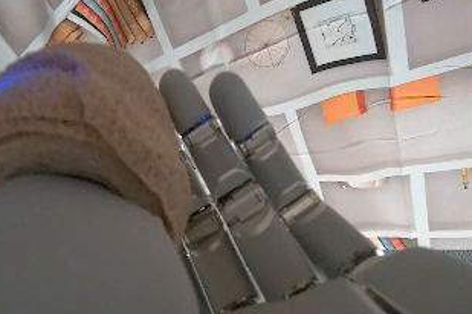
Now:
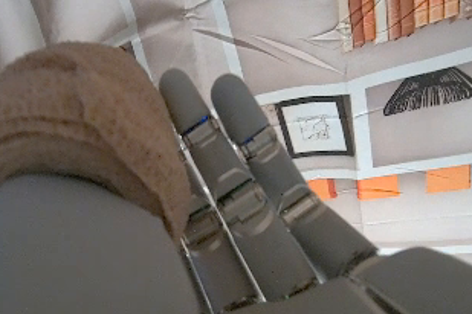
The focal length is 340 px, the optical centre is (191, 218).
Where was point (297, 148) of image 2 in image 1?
[319, 59]
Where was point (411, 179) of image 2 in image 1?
[456, 77]
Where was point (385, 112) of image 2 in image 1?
out of view
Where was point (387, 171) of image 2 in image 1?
[425, 72]
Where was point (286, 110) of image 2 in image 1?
[305, 14]
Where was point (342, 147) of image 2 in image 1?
[372, 49]
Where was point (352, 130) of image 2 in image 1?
[383, 26]
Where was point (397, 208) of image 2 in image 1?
[439, 115]
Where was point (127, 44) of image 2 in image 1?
out of view
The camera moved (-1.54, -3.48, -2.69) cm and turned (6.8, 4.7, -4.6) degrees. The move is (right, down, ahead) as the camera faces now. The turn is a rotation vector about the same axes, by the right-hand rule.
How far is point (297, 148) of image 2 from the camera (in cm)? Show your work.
In image 1: (319, 59)
Lens distortion: small, but non-square pixels can throw off triangulation
Estimated depth ≈ 58.7 cm
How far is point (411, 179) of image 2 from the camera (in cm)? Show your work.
In image 1: (456, 77)
Lens distortion: small, but non-square pixels can throw off triangulation
Estimated depth ≈ 54.6 cm
